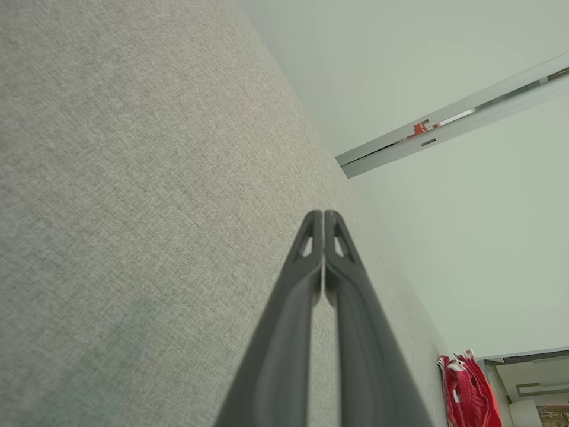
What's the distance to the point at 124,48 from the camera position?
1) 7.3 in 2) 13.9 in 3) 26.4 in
1
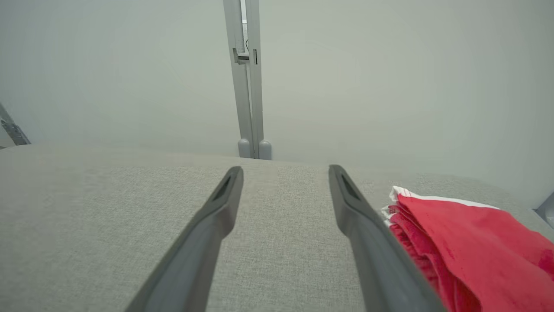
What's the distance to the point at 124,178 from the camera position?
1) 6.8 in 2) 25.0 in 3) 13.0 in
3
